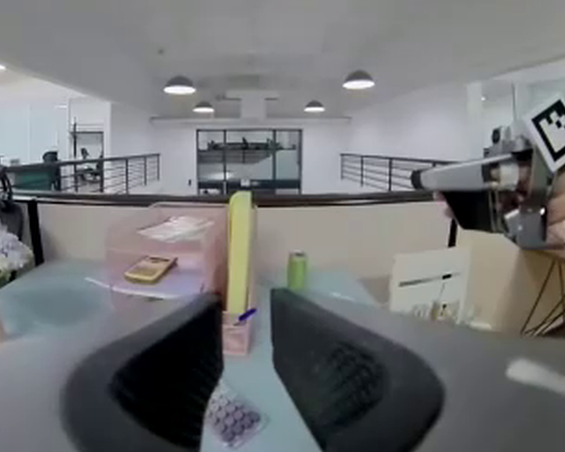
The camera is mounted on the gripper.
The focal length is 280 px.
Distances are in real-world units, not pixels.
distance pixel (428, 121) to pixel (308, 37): 2.78 m
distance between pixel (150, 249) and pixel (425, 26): 5.02 m
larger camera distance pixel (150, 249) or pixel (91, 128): pixel (91, 128)
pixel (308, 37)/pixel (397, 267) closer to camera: pixel (397, 267)
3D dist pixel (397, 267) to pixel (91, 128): 6.14 m
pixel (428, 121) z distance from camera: 4.88 m
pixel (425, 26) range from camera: 3.54 m
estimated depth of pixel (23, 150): 3.98 m
